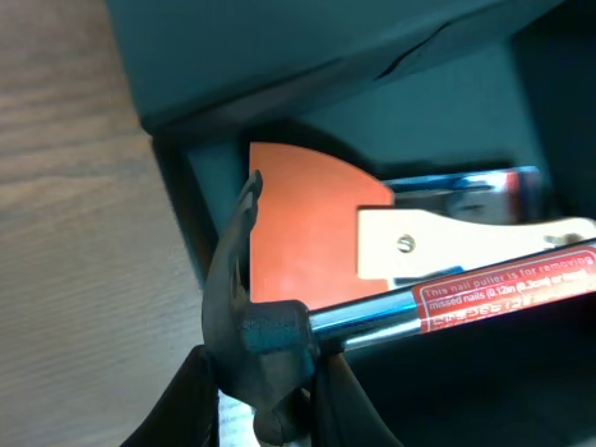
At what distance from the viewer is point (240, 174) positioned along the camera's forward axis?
0.226 meters

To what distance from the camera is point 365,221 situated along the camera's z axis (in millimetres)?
197

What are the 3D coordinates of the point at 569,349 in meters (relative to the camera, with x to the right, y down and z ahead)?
(0.141, 0.065, 0.223)

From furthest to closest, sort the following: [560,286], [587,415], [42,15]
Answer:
1. [42,15]
2. [587,415]
3. [560,286]

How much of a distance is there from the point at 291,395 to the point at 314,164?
14.0cm

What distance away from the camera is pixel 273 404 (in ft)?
0.217

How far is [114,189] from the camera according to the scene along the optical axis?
8.79 inches

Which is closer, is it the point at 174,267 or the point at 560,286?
the point at 560,286

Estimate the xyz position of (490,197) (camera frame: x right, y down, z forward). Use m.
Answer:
(0.108, -0.015, 0.240)

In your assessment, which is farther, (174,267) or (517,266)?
(174,267)

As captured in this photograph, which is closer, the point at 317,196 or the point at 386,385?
the point at 317,196

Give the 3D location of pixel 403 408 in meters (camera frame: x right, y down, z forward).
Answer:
(0.052, 0.091, 0.207)

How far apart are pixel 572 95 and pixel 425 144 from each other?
0.073 metres

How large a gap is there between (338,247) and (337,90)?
79 mm

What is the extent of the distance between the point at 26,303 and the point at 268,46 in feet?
0.626

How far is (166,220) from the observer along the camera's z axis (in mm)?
228

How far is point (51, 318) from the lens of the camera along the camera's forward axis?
223mm

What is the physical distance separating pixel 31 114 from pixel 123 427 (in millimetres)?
183

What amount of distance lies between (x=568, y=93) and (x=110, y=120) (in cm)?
24.0

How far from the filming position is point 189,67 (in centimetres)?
15.3

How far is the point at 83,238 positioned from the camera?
0.731ft

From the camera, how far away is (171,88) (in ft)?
0.495

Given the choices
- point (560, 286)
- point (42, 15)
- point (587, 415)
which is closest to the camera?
point (560, 286)
